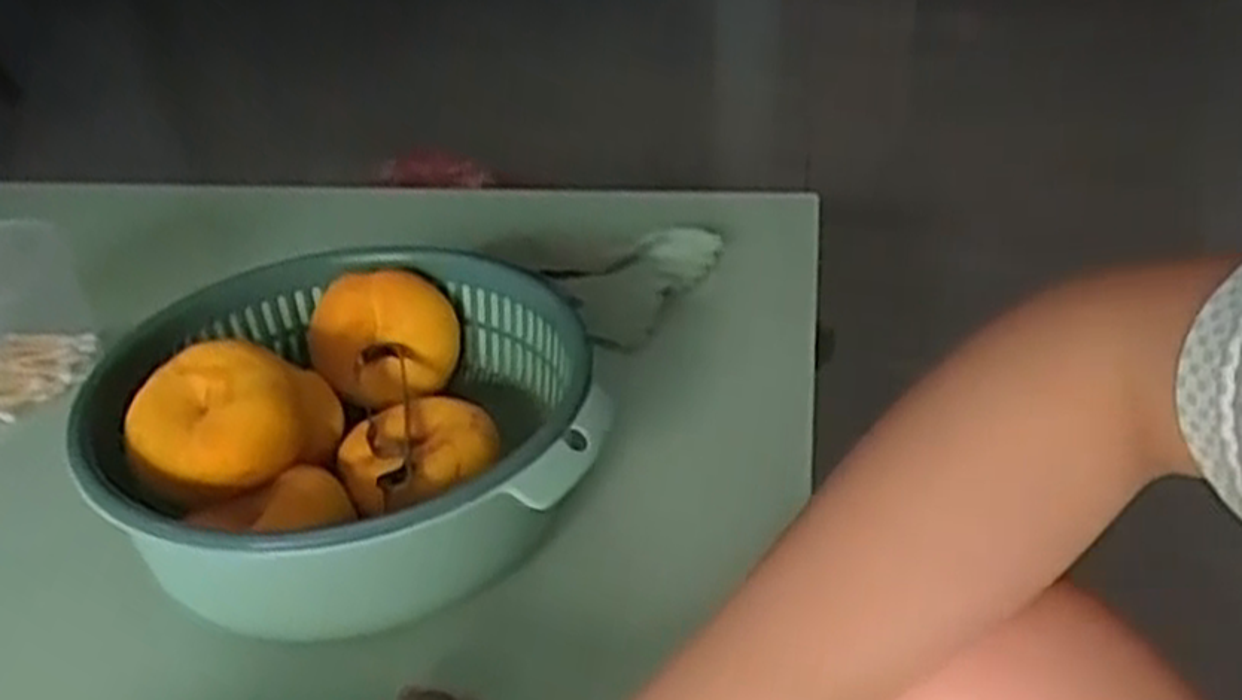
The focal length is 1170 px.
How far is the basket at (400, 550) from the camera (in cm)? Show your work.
Edge pixels: (66, 437), (607, 437)
True span ~ 25.4 cm
Span in pixels = 607 - 66 = 541 px
Depth = focal length * true span / span in pixels = 1170 * 25.4 / 541 = 54.9 cm
